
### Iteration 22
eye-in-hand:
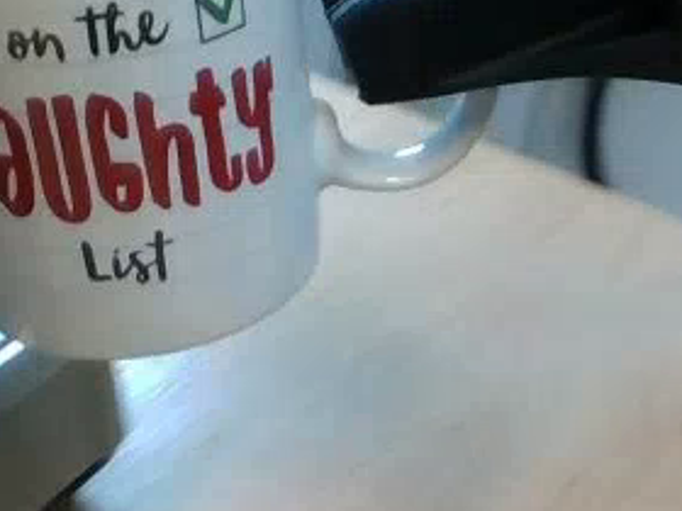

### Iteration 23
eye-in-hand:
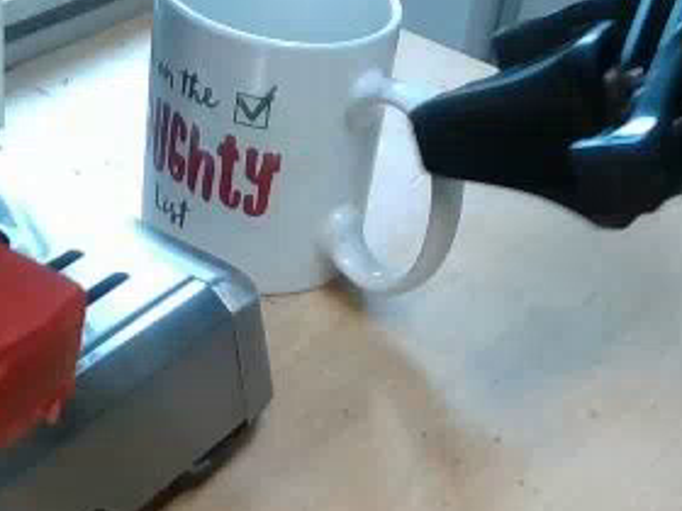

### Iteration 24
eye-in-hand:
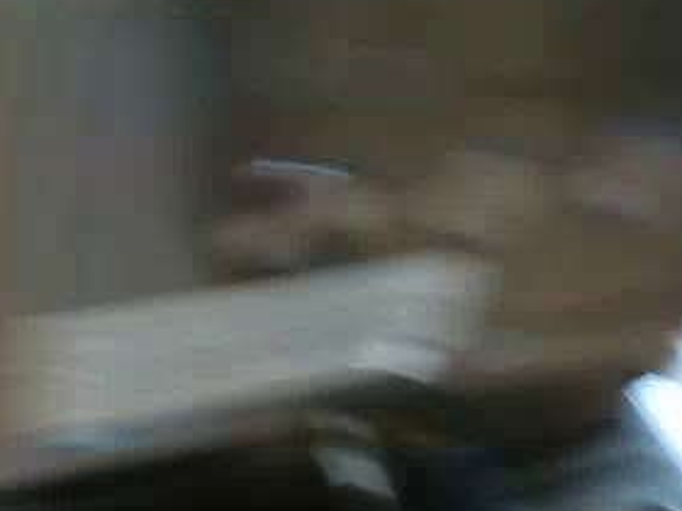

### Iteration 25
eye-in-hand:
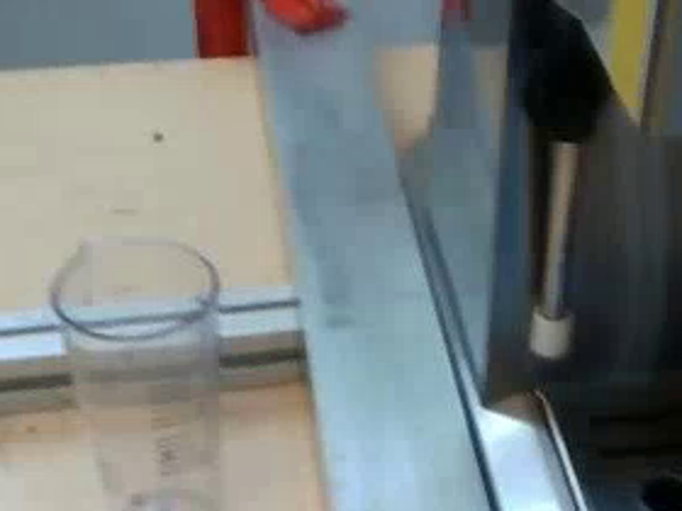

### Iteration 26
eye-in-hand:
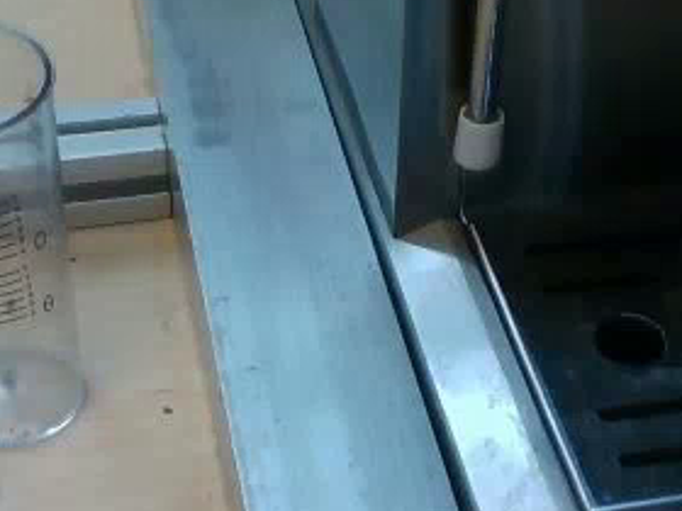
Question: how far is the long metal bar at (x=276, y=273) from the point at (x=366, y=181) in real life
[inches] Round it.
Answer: 2 in

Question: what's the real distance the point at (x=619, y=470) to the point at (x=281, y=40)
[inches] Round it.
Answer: 8 in

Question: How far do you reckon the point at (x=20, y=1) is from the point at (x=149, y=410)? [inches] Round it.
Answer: 9 in

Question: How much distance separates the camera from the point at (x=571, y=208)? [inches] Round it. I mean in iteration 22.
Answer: 26 in

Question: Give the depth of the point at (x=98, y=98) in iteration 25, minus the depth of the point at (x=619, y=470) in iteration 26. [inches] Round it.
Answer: 17 in

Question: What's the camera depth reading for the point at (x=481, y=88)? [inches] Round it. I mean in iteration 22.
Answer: 13 in

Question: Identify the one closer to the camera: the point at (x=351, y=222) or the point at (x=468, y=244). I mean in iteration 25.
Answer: The point at (x=468, y=244)

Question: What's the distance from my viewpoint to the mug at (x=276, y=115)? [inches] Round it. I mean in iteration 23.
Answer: 19 in

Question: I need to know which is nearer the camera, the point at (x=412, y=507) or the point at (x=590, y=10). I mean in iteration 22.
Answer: The point at (x=590, y=10)

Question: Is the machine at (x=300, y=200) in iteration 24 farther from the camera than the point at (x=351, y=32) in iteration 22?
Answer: No

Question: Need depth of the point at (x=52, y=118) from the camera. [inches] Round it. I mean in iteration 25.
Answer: 30 in

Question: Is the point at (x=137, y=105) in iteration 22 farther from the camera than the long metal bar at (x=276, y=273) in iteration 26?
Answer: No

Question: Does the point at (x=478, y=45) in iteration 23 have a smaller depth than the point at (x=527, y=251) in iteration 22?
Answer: No

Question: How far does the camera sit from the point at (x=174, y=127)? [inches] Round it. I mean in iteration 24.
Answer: 7 in

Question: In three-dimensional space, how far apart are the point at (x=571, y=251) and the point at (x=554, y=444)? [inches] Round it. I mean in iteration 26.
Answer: 3 in

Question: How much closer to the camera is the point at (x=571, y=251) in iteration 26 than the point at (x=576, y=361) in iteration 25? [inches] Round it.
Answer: 4 in

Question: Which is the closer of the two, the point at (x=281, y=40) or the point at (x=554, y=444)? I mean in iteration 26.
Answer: The point at (x=554, y=444)

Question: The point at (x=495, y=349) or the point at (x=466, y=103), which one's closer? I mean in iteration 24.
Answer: The point at (x=466, y=103)

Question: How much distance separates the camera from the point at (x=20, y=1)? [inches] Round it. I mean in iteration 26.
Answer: 24 in

